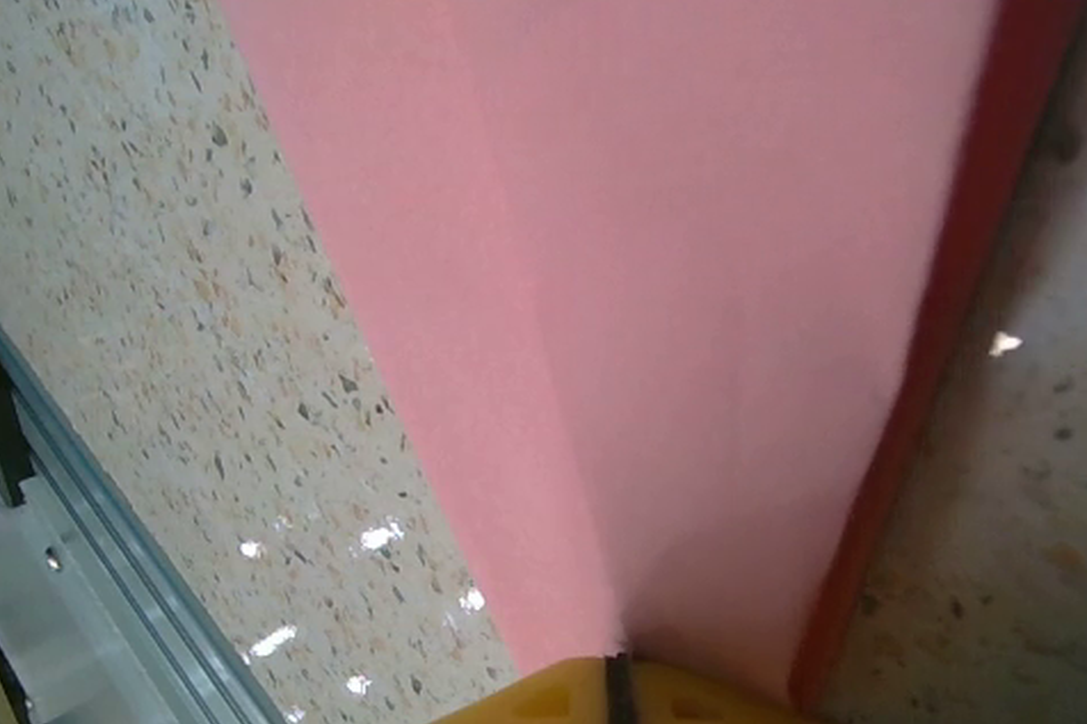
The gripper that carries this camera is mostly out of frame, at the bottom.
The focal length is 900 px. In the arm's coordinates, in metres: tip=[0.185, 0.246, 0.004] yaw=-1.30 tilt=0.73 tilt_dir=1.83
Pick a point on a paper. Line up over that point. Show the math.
Paper: at (638, 165)
Where the gripper would land: (640, 701)
Error right in the picture ≈ 0.002 m
Error up in the picture ≈ 0.057 m
Picture right, in the arm's axes = (cos(yaw), sin(yaw)) = (cos(-1.30), sin(-1.30)) = (0.267, -0.964)
Picture up, in the arm's axes = (-sin(yaw), cos(yaw)) = (0.964, 0.267)
Move = error right × picture right + error up × picture up = 0.002 × (0.267, -0.964) + 0.057 × (0.964, 0.267) = (0.055, 0.013) m
Target = tip + move = (0.185, 0.246) + (0.055, 0.013) = (0.240, 0.259) m
Distance to move = √(0.055² + 0.013²) = 0.057 m
Lined up before the move (within 0.02 m)? 0.057 ≥ 0.02, so no
